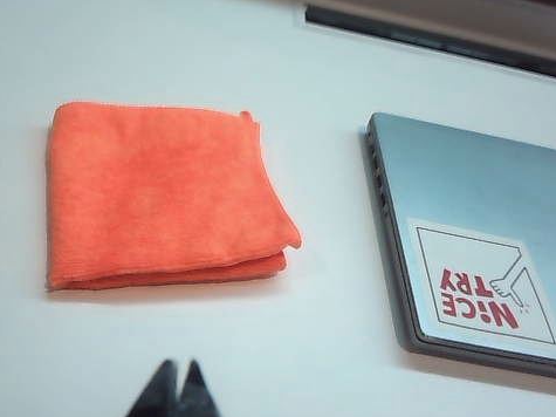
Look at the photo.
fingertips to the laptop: 36.7 centimetres
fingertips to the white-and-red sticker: 31.3 centimetres
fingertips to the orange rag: 25.6 centimetres
